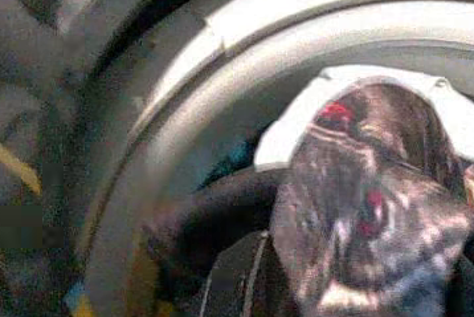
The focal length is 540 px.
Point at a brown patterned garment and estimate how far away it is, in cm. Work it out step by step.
Pixel: (374, 220)
Opposite edges: (282, 263), (448, 278)
Size in pixels = √((448 - 282)² + (278 - 263)²) = 167 px
Physical size ≈ 3.0 cm
Distance from the camera = focal length × physical size / size in pixels = 540 × 3.0 / 167 = 9.7 cm
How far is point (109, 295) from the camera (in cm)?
35.6
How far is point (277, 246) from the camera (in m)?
0.103
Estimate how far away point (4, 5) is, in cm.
22.4
